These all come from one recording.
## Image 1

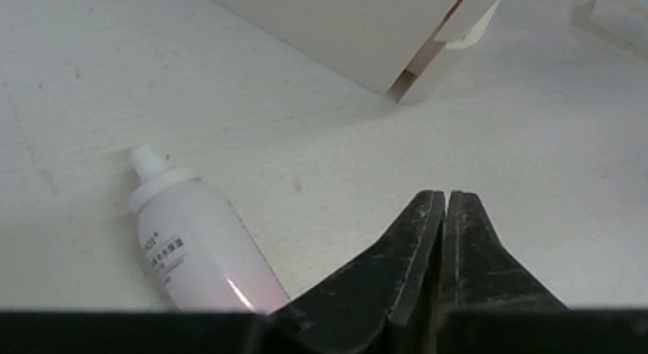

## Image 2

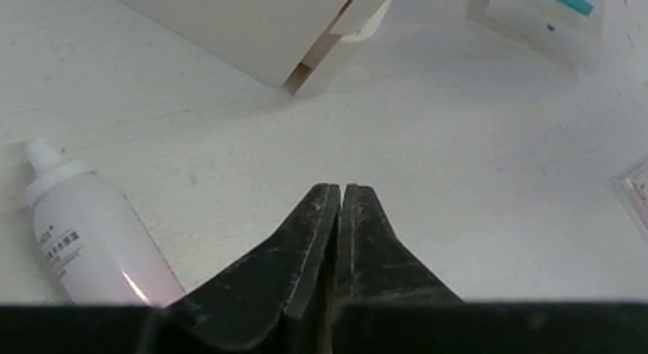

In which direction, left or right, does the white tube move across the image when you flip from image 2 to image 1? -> Right
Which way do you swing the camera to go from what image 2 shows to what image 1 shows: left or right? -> Left
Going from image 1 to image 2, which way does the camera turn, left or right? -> Right
